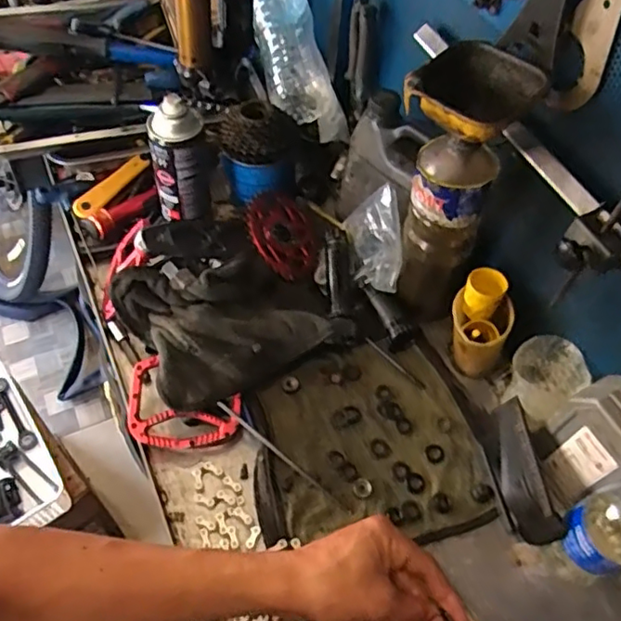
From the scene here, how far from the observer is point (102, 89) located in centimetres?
80.3

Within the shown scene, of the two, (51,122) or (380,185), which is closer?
(380,185)

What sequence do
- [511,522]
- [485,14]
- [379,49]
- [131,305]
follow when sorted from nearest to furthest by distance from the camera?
[485,14]
[511,522]
[131,305]
[379,49]

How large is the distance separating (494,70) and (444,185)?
0.105 metres

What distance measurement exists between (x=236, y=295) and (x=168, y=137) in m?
0.195

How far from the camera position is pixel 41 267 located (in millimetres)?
1599

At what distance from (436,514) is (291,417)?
178 millimetres

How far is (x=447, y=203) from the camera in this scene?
551 millimetres

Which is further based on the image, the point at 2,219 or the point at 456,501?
the point at 2,219

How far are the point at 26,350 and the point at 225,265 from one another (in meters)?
1.217

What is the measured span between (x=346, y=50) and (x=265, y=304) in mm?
365

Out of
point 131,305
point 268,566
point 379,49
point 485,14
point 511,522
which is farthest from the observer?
point 379,49

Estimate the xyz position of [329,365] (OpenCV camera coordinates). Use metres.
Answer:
(0.021, 0.061, 0.669)

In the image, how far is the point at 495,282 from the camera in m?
0.637

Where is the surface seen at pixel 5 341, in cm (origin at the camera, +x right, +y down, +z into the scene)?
(-86.1, 8.6, 167.4)

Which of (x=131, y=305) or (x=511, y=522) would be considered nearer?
(x=511, y=522)

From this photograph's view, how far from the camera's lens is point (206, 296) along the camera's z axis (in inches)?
26.34

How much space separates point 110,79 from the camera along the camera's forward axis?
81.4cm

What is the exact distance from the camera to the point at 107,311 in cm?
68.1

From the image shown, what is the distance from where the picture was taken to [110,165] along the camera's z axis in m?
0.813

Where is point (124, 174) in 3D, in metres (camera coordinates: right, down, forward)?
(-0.247, -0.181, 0.789)

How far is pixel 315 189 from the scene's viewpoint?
0.829 m

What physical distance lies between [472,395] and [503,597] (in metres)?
0.213
